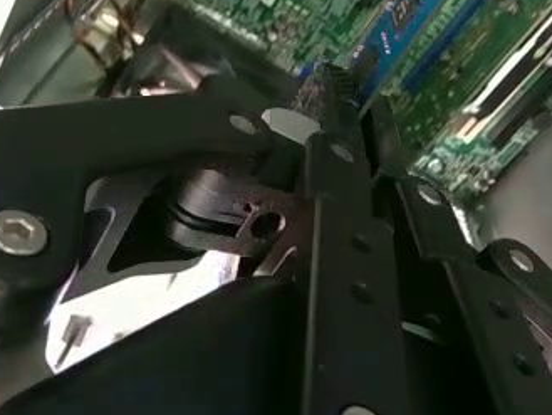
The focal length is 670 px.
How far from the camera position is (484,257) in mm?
122

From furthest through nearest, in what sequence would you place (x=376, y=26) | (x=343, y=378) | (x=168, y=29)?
(x=168, y=29), (x=376, y=26), (x=343, y=378)

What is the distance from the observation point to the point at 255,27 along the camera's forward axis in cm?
35.4

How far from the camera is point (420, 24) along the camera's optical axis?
0.481 ft

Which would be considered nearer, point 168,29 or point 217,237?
point 217,237

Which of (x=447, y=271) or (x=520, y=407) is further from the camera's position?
(x=447, y=271)

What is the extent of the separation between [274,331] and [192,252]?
36 mm

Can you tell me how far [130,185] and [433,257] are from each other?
50 mm

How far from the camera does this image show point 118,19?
30.6 centimetres

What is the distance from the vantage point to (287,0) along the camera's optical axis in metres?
0.343

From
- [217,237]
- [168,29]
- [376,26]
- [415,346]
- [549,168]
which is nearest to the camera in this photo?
[415,346]

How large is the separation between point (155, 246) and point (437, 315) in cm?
4.7

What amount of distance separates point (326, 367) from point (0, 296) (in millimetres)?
35

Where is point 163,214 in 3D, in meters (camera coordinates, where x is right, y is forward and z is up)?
(-0.019, 0.114, -0.001)

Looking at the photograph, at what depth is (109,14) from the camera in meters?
0.306

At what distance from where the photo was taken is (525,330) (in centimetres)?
9.5

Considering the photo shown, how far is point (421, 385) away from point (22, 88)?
0.683 ft

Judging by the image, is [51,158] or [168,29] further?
[168,29]

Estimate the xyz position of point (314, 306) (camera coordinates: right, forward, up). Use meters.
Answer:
(0.005, 0.081, -0.012)

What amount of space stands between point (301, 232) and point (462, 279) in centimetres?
2.5

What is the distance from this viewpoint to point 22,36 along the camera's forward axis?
0.243 meters

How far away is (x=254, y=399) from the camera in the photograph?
0.075m

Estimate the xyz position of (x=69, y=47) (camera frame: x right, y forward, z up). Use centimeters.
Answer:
(-8.9, 28.5, 6.9)
